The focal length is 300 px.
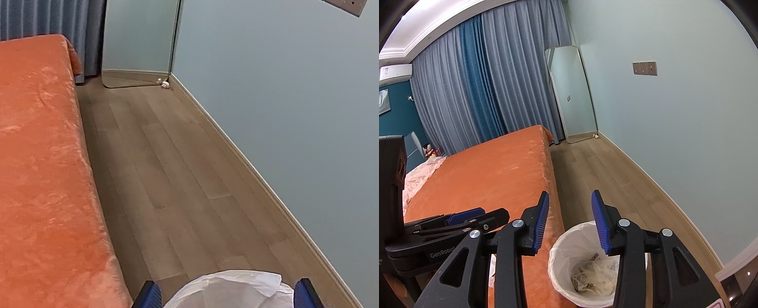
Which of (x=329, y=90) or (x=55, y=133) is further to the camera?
(x=329, y=90)

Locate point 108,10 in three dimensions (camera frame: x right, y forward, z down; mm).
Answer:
(-535, 1781, -941)

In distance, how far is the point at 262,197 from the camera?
4.371 ft

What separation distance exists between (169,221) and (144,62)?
1.35 meters

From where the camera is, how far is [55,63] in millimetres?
1006

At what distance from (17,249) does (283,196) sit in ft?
3.52

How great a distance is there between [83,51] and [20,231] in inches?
65.45

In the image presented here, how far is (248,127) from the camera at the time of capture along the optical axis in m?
1.43

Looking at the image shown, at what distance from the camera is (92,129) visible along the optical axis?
156.4cm

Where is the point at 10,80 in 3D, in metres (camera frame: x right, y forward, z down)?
(-0.592, 0.867, -0.263)

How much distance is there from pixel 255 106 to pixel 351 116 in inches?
20.35

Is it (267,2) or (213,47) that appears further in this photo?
(213,47)

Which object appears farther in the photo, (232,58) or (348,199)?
(232,58)

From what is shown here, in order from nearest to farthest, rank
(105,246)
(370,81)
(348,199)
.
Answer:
(105,246), (370,81), (348,199)

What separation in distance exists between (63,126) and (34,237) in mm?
338

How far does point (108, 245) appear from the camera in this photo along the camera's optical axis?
19.04 inches

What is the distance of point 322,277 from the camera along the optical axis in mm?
1016

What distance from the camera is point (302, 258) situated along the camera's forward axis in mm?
1108

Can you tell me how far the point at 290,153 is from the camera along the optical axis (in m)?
1.19

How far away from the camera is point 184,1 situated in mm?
1887

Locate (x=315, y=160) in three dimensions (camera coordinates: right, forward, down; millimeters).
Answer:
(466, 1065, 16)

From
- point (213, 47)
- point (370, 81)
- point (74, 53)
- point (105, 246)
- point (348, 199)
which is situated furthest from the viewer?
point (213, 47)

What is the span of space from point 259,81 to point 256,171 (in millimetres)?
418
